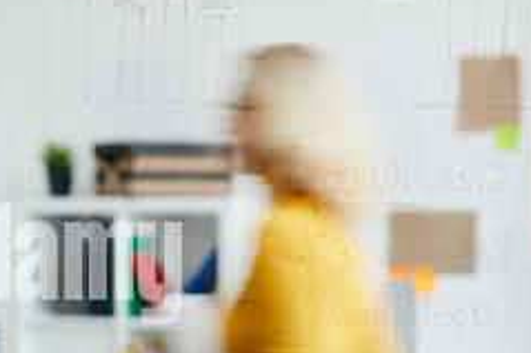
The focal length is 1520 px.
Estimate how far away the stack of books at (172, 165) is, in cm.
402.7
